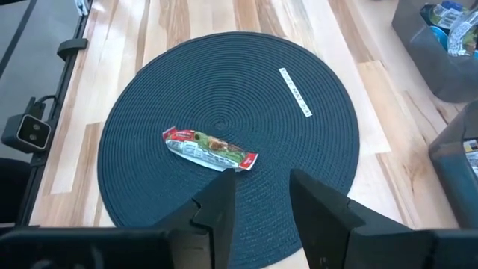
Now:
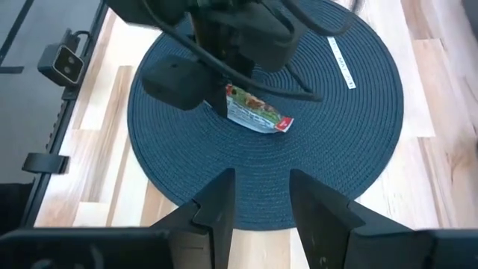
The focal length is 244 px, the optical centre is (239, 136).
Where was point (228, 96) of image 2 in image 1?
[193, 141]
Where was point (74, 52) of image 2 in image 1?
[39, 119]
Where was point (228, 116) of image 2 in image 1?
[196, 161]
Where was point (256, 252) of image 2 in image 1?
out of view
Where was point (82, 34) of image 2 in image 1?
[48, 99]
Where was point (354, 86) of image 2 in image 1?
[310, 113]
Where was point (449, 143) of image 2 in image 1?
[405, 155]
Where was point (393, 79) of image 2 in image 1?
[345, 102]
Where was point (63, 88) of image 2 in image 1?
[31, 155]
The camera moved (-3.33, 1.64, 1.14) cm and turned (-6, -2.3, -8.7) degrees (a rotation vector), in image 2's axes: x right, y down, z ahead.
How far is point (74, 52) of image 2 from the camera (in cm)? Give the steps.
Same point in image 1: (39, 119)
Lens distortion: small
Corrected for the turn = (39, 119) rotated by (6, 2.3, 8.7) degrees = (58, 65)
Parallax in x = 58 - 74 = -16 px
Pixels from centre = 58 - 239 = -181 px
Depth = (focal length * move right - pixels from centre * move ahead) / parallax = (244 * (-3.33) - (-181) * 1.14) / (-16) = (-812.52 - (-206.34)) / (-16) = -606.18 / (-16) = 37.9 cm
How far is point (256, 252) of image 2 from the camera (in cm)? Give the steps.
Same point in image 1: out of view, so can't triangulate
Depth by eye: about 26.3 cm
